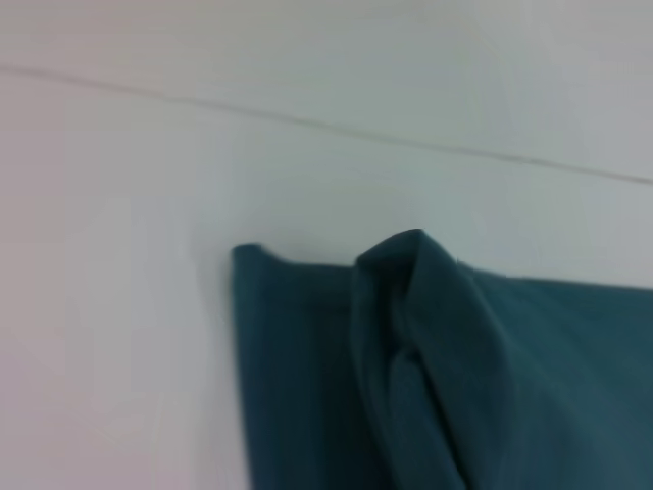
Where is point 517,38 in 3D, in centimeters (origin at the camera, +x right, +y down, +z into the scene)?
(17.0, -18.2, 54.1)

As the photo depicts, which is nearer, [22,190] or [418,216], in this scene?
[22,190]

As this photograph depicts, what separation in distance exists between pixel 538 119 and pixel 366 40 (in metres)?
0.142

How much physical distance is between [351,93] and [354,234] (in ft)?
0.380

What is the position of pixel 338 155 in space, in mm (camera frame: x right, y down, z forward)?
(10, -52, 344)

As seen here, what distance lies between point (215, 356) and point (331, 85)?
0.206 m

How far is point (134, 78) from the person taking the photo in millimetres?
315

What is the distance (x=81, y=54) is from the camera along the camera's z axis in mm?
308

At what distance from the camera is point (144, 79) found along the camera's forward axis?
31.7 centimetres

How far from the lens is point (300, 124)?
34.7 cm

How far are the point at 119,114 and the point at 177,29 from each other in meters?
0.083

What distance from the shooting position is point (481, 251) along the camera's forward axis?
344 millimetres

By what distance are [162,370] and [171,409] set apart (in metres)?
0.015

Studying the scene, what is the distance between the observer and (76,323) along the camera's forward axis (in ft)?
0.742

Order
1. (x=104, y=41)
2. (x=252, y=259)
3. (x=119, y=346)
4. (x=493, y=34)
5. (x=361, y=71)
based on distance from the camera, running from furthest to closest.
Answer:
(x=493, y=34) → (x=361, y=71) → (x=104, y=41) → (x=252, y=259) → (x=119, y=346)

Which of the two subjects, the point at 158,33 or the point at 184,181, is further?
the point at 158,33

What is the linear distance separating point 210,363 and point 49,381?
2.21 inches

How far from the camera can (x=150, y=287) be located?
24.7 cm

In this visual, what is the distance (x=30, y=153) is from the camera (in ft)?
0.859

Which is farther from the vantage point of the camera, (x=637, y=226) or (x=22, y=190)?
(x=637, y=226)

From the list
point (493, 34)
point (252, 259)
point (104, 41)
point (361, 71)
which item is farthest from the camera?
point (493, 34)

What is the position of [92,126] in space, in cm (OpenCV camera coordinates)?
(-10.4, -5.6, 28.5)

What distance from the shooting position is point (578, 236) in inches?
15.40
